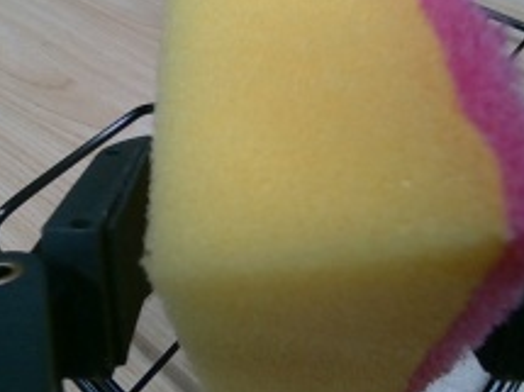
Could you estimate how much farther the surface at column 137, row 13 is from the camera than the sponge @ column 312, row 137? Use a full sentence. -> Along the viewing axis, the surface at column 137, row 13 lies beyond the sponge @ column 312, row 137 by 23.6 centimeters.
i need the depth for the surface at column 50, row 101
Use a full sentence. -> The surface at column 50, row 101 appears at a camera distance of 24.3 centimeters.
For the surface at column 471, row 93 and the surface at column 76, row 235, which is farther from the camera? Use a full sentence. -> Of the surface at column 471, row 93 and the surface at column 76, row 235, the one farther from the camera is the surface at column 76, row 235.
